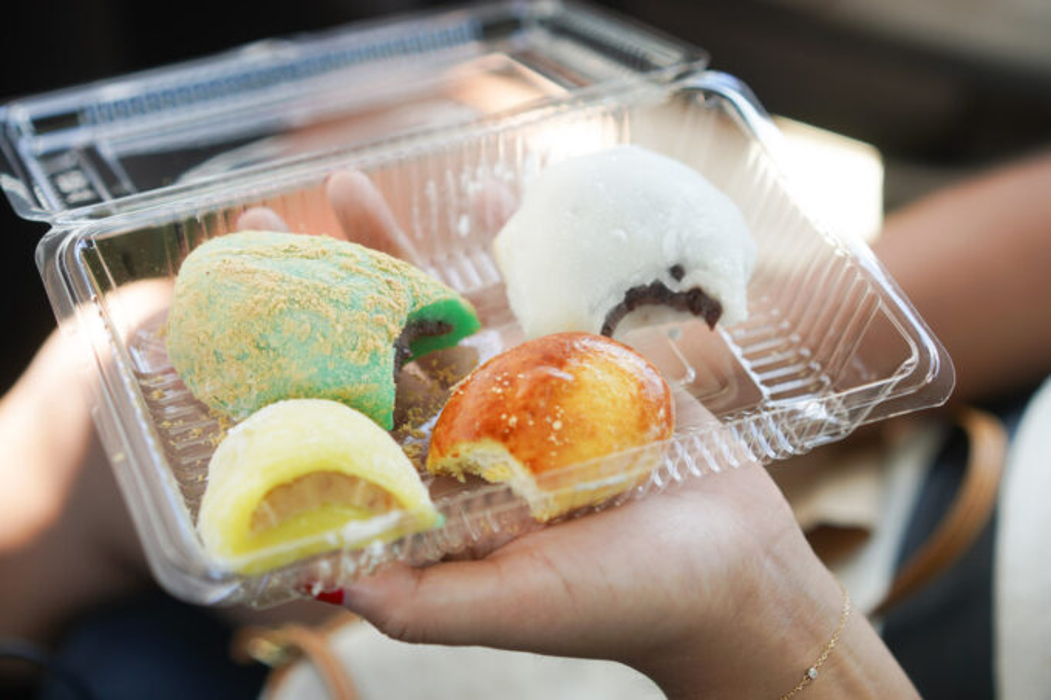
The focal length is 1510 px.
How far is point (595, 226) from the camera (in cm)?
36.5
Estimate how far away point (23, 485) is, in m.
0.460
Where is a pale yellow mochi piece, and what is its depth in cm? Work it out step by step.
Location: (306, 485)
Opposite edges: (201, 504), (414, 470)
Size in pixels = √((414 - 201)² + (504 - 470)²) = 216 px
Actual size ≈ 4.4 cm
Depth = focal length × actual size / size in pixels = 1510 × 4.4 / 216 = 30.8 cm
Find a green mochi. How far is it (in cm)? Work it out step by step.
Location: (303, 322)
Opposite edges: (170, 322), (476, 322)
Size in pixels = 476 - 170 = 306 px
Actual size ≈ 6.9 cm
Depth = focal length × actual size / size in pixels = 1510 × 6.9 / 306 = 34.0 cm
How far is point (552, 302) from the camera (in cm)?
36.0
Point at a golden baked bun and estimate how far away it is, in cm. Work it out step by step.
Location: (557, 422)
Opposite edges: (433, 441), (671, 404)
Size in pixels = √((671 - 433)² + (441 - 404)²) = 241 px
Actual size ≈ 5.1 cm
Depth = focal length × actual size / size in pixels = 1510 × 5.1 / 241 = 32.0 cm
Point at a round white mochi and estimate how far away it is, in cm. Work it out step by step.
Location: (620, 241)
Opposite edges: (496, 254), (747, 229)
Size in pixels = √((747 - 496)² + (254 - 229)²) = 252 px
Actual size ≈ 6.1 cm
Depth = focal length × actual size / size in pixels = 1510 × 6.1 / 252 = 36.6 cm
